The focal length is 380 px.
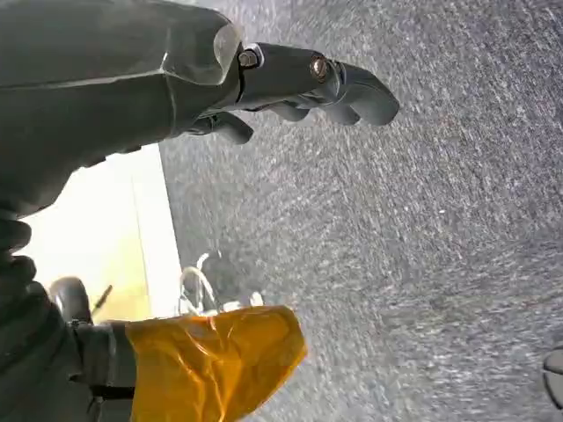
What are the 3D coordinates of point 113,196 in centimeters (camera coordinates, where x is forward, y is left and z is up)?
(137.8, 60.2, 5.2)

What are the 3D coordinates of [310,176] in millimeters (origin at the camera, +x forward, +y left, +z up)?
(881, -70, 81)

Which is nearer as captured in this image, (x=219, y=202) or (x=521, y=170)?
(x=521, y=170)

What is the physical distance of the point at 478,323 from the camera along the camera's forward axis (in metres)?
0.587

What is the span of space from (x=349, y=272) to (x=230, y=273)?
0.489 metres

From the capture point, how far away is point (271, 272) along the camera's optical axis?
1016mm

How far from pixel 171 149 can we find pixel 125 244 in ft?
1.334

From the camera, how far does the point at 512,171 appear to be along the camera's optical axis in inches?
21.25

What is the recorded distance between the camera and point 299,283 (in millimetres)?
930

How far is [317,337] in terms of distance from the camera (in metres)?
0.886

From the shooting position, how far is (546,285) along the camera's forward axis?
50.9cm

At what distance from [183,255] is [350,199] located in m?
0.840

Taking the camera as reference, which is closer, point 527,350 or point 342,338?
point 527,350

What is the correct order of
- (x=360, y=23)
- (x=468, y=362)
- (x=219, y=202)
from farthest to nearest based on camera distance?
(x=219, y=202)
(x=360, y=23)
(x=468, y=362)

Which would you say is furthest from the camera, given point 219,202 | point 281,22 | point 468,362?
point 219,202

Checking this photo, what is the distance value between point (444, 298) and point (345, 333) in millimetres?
259

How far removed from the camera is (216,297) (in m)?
1.243

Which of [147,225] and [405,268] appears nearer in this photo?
[405,268]

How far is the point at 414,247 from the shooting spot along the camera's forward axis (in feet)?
2.205

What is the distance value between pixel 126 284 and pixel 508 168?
46.95 inches

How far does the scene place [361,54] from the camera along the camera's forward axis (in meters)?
0.752

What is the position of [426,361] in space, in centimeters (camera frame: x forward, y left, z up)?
(66.4, -26.1, -27.2)

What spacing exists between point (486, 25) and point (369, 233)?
0.407 metres
